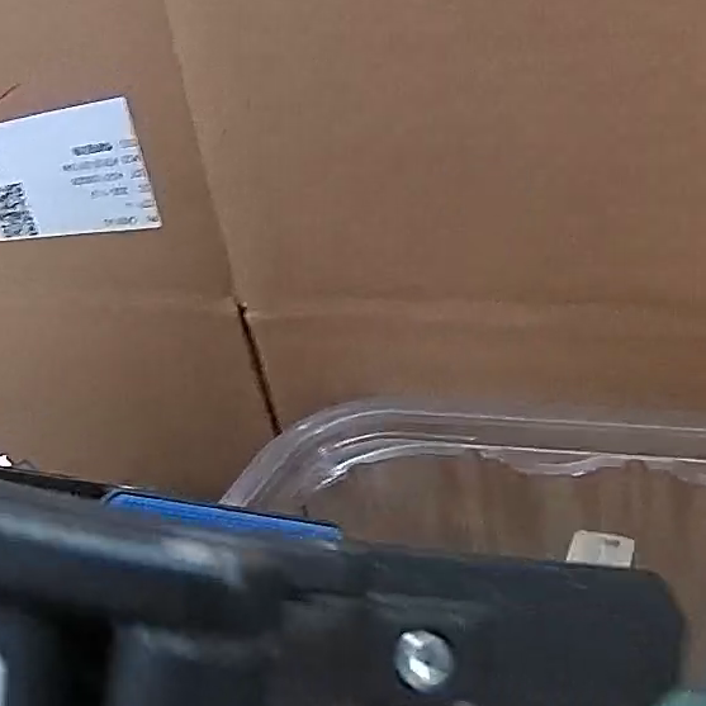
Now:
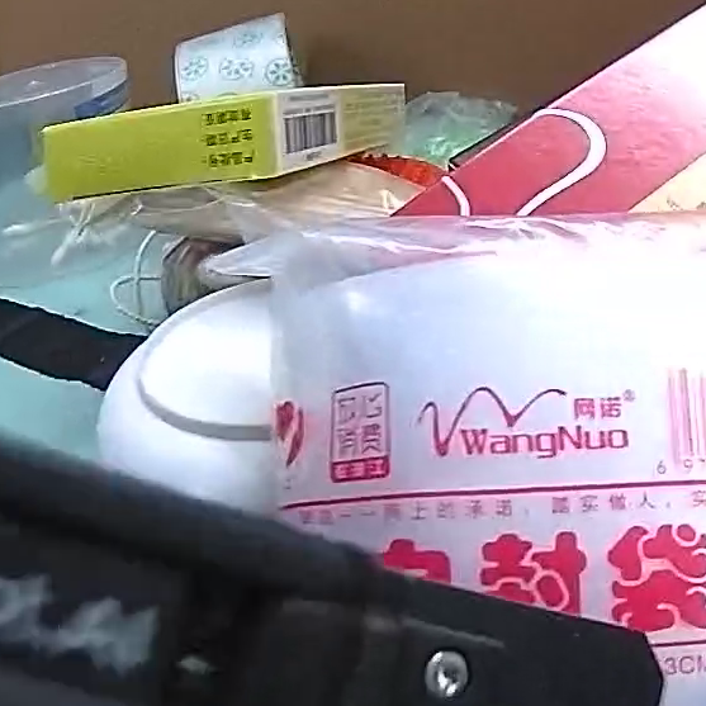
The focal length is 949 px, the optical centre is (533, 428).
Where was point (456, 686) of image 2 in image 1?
on the gripper
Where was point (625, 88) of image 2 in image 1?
out of view
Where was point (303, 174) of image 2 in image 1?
out of view
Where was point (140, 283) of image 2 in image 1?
out of view
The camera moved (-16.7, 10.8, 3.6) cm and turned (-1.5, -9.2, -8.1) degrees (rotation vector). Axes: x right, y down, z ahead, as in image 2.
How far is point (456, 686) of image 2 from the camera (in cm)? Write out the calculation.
Match in image 1: it moves with the camera, so can't triangulate
Depth ≈ 7.8 cm
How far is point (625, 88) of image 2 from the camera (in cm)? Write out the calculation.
Match in image 1: out of view, so can't triangulate
Depth ≈ 19.4 cm
